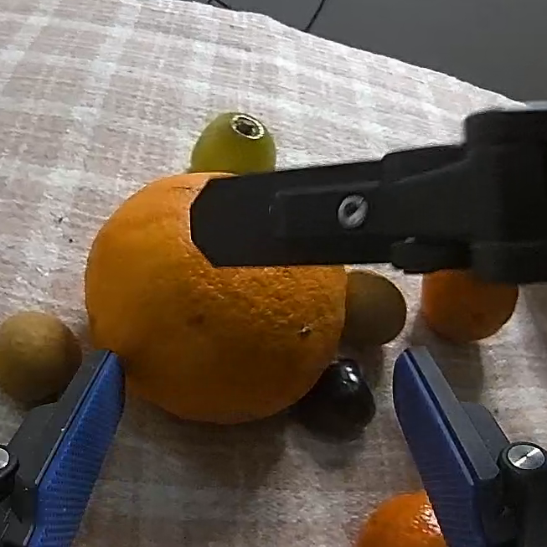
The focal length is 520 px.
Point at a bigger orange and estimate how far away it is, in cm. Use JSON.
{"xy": [213, 344], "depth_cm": 11.5}
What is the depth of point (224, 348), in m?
0.12
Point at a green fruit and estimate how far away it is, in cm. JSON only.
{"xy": [231, 144], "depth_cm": 19.7}
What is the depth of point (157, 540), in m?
0.12
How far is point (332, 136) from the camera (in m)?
0.26
